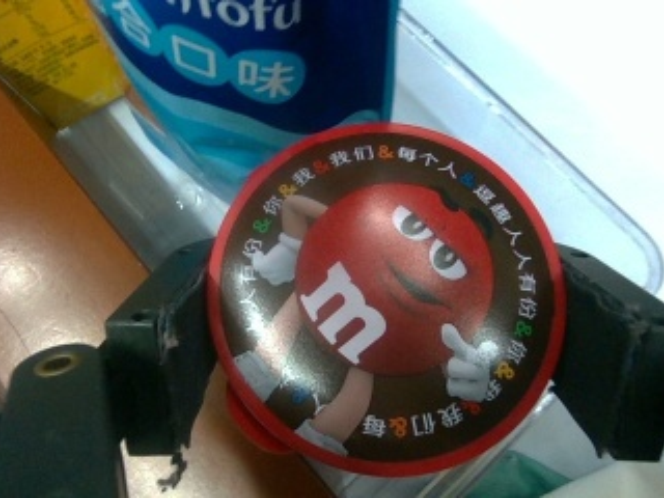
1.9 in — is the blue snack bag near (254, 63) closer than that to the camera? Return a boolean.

false

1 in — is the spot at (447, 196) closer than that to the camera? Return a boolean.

false

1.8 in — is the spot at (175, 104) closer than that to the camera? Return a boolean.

false

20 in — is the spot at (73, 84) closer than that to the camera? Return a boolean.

true

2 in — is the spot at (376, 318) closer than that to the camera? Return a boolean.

false

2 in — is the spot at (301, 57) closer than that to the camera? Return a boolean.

false

